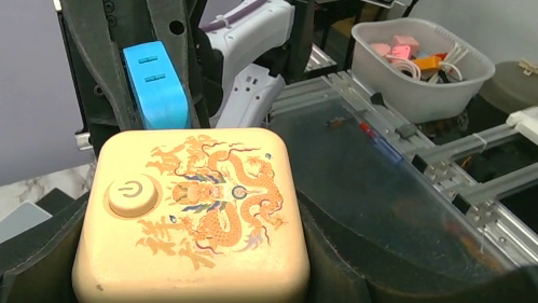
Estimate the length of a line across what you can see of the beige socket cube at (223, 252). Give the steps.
True size: about 5.5 cm
Opposite edges: (76, 256), (307, 251)
Size in the image = sqrt((307 - 76)^2 + (256 - 251)^2) = 231 px
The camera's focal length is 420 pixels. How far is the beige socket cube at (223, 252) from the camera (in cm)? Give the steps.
Distance = focal length * true size / size in the image = 420 * 5.5 / 231 = 10.0 cm
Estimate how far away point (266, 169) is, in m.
0.12
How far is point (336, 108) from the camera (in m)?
0.97
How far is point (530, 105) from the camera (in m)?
1.74
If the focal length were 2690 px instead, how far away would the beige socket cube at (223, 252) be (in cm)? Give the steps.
Distance = focal length * true size / size in the image = 2690 * 5.5 / 231 = 64.0 cm
